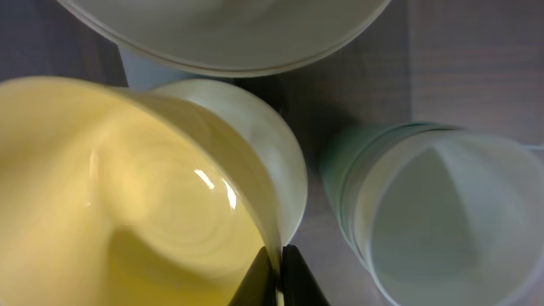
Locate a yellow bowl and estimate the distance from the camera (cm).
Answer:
(124, 201), 13.9 cm

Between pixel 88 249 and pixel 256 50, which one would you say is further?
pixel 256 50

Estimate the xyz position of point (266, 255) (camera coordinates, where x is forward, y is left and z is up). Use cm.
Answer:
(8.4, 0.1, -2.9)

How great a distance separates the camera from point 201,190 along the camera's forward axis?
0.135 meters

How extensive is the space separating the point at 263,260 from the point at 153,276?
0.088 metres

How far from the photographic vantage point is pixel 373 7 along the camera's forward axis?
0.491 feet

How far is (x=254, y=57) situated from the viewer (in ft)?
0.504

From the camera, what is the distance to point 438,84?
0.233 metres

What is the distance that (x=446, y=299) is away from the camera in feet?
0.421

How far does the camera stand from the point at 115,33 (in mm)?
137

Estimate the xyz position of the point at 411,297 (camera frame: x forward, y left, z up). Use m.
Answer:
(0.124, -0.060, -0.062)

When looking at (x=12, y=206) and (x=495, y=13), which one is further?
(x=495, y=13)

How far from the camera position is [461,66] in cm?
23.2

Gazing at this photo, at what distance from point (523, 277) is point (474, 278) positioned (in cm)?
1.8

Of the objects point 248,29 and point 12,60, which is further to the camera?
point 12,60

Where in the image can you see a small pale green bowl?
[266,140]

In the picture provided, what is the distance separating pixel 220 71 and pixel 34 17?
15.6 cm

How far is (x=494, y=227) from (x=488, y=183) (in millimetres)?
20

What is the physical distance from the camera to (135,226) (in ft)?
0.465
